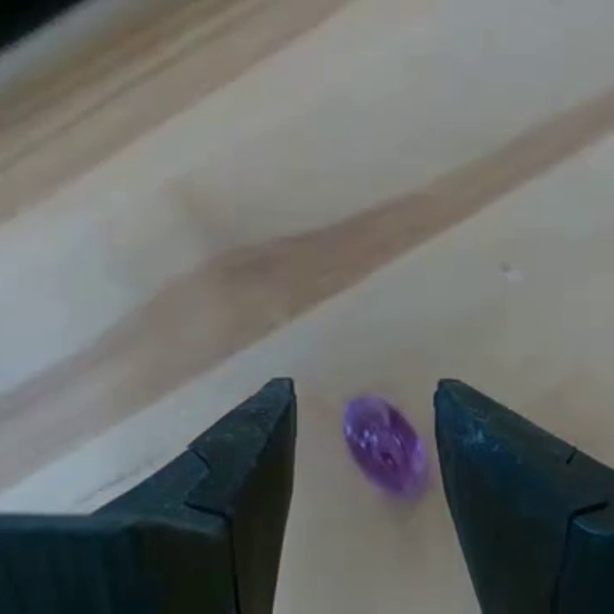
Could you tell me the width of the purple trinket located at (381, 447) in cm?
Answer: Probably around 1.5 cm.
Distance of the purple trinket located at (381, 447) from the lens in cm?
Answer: 12.3 cm, roughly.
